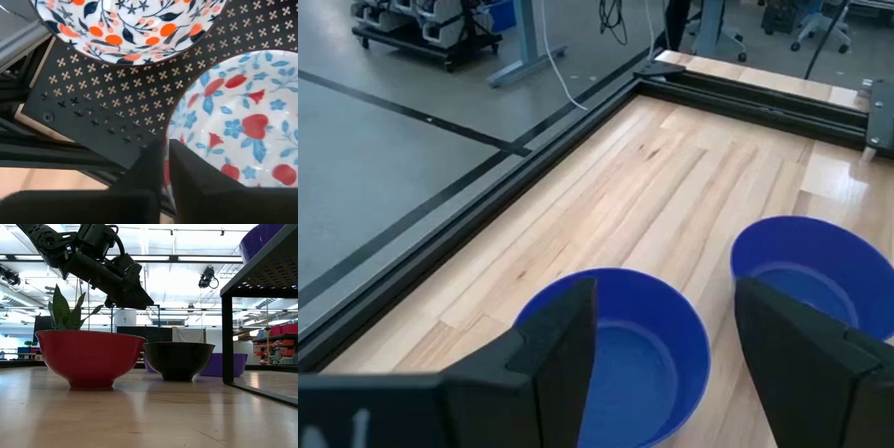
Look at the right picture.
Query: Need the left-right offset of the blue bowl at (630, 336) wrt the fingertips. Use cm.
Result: 1.3 cm to the left
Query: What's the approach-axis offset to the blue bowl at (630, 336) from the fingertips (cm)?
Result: about 15.0 cm
